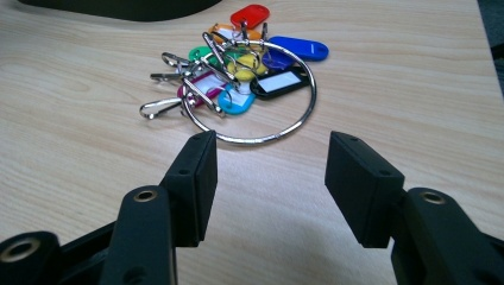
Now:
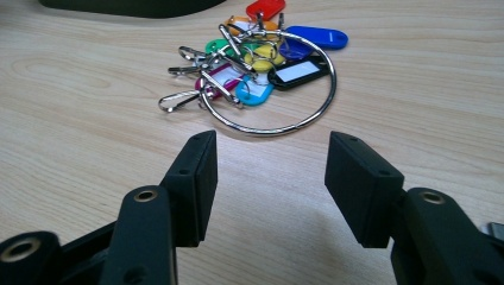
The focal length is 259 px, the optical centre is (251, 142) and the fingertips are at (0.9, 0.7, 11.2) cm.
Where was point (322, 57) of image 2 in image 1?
[303, 68]
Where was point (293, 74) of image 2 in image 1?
[274, 84]
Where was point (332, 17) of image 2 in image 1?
[314, 28]
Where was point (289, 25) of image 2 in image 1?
[272, 35]
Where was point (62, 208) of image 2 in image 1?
[35, 217]
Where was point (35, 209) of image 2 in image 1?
[5, 218]
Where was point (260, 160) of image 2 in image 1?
[241, 170]
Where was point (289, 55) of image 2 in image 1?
[271, 65]
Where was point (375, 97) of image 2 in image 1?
[352, 110]
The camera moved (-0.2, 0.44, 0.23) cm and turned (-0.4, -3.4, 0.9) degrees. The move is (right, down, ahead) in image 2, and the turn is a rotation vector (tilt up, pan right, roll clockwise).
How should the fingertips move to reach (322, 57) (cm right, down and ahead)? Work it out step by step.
Same point in image 1: (303, 68)
Lens distortion: small
With the camera's turn undone = (303, 68) rotated by (0.4, 3.4, -0.9) degrees = (318, 64)
Shift in y = 64 − 57 = 7 px, too small to triangulate
Depth ≈ 17.7 cm
Right of the camera = (x − centre x) × depth ÷ focal length = (322 − 251) × 17.7 ÷ 259 = 4.9 cm
Down from the camera = (y − centre y) × depth ÷ focal length = (57 − 142) × 17.7 ÷ 259 = -5.8 cm
From the fingertips = (right, down, depth) − fingertips = (4.9, -5.8, 17.7) − (0.9, 0.7, 11.2) = (4.0, -6.5, 6.5) cm
If I closed now, would that point be between the fingertips? no
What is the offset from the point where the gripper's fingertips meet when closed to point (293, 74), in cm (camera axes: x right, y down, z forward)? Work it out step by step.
Same point in image 1: (274, 84)
Lens distortion: small
With the camera's turn undone = (274, 84) rotated by (0.4, 3.4, -0.9) degrees = (289, 81)
Shift in y = 81 − 74 = 7 px, too small to triangulate
Depth ≈ 17.1 cm
Right of the camera = (x − centre x) × depth ÷ focal length = (293 − 251) × 17.1 ÷ 259 = 2.8 cm
Down from the camera = (y − centre y) × depth ÷ focal length = (74 − 142) × 17.1 ÷ 259 = -4.5 cm
From the fingertips = (right, down, depth) − fingertips = (2.8, -4.5, 17.1) − (0.9, 0.7, 11.2) = (1.9, -5.2, 5.9) cm
If I closed now, would that point be between the fingertips? no
